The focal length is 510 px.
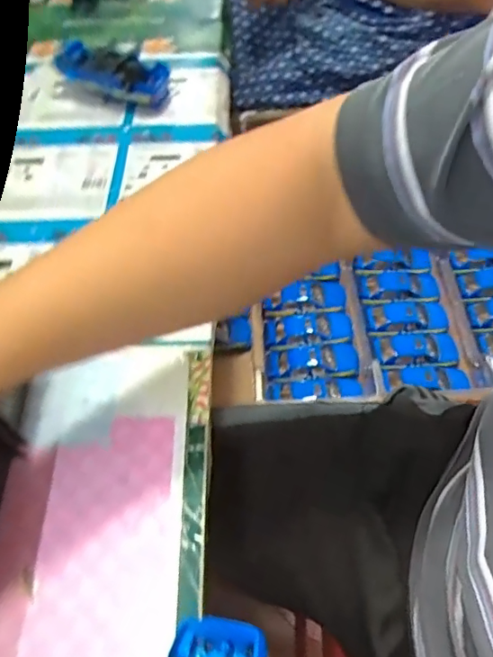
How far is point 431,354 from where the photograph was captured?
70.4cm

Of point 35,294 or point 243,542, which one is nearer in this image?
point 35,294

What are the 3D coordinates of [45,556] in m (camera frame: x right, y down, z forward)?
(-0.132, 0.150, 0.335)

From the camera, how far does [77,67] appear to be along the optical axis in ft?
2.101

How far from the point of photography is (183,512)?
34.5cm

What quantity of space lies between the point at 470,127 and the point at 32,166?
0.494 m

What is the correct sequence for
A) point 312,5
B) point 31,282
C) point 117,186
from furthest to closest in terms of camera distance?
point 312,5 → point 117,186 → point 31,282

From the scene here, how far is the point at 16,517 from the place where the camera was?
0.349 metres

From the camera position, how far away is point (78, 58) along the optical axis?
2.138 ft

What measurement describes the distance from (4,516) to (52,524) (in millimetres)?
34

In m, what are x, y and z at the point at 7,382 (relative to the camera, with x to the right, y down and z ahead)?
(-0.127, 0.028, 0.270)

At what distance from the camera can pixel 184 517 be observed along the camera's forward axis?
0.344m

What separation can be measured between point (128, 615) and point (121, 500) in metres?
0.070

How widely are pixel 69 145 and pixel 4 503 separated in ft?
1.332

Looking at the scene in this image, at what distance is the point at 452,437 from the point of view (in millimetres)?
440

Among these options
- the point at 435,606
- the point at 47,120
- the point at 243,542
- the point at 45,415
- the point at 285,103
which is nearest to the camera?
the point at 435,606

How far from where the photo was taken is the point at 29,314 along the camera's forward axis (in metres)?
0.267

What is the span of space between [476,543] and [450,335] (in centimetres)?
47.6

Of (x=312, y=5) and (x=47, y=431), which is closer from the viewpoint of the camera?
(x=47, y=431)

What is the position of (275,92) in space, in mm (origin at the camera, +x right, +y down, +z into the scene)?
(60, -482, 1038)

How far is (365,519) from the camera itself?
404mm

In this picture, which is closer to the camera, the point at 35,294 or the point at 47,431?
the point at 35,294

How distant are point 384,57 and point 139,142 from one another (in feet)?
2.007
